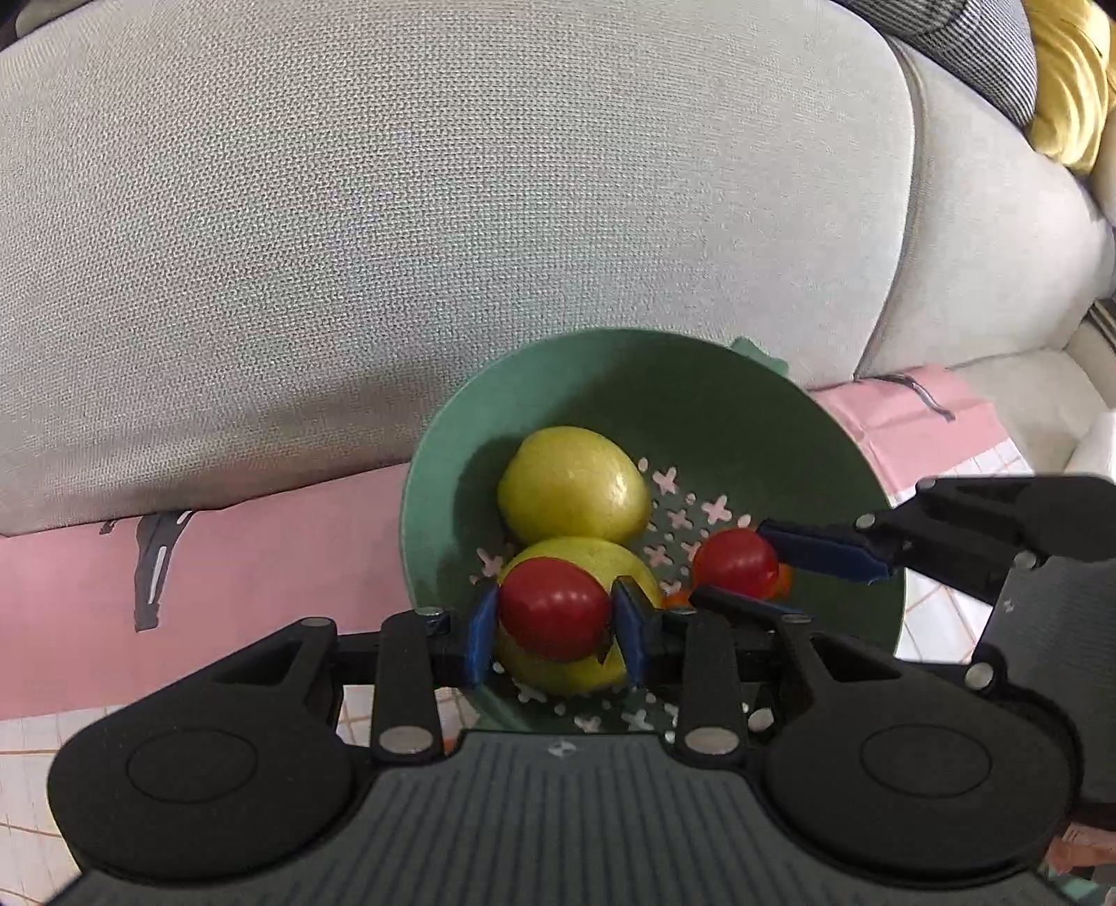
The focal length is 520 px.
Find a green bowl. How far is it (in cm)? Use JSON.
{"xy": [711, 419], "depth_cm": 25.6}
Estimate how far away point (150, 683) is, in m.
0.17
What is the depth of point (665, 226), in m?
0.25
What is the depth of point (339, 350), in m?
0.23
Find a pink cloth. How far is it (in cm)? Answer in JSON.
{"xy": [261, 564], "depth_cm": 22.5}
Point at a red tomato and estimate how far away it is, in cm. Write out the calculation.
Position in the image: (556, 608)
Opposite edges: (500, 587), (604, 629)
Apparent size = sqrt((604 - 500)^2 + (629 - 587)^2) = 112 px
Real size ≈ 3.1 cm
Distance from the camera = focal length * real size / apparent size = 520 * 3.1 / 112 = 14.4 cm
